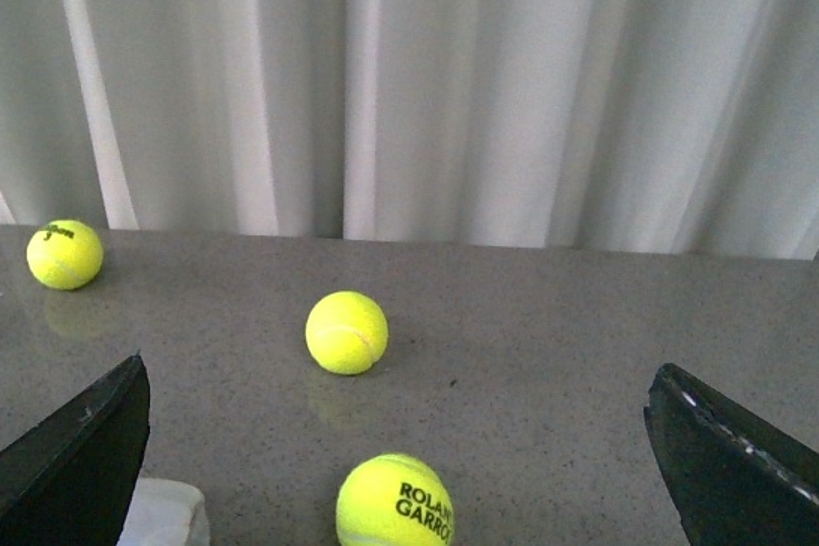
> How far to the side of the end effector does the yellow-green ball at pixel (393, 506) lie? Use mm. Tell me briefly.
About 21 mm right, I think.
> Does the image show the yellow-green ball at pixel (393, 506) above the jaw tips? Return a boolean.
False.
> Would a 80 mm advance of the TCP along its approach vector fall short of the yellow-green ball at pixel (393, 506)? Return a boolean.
True
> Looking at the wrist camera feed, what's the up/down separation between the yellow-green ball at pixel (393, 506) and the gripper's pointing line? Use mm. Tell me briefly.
Move 216 mm down.
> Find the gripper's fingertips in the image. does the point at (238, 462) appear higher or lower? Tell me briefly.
The point at (238, 462) is lower in the image.
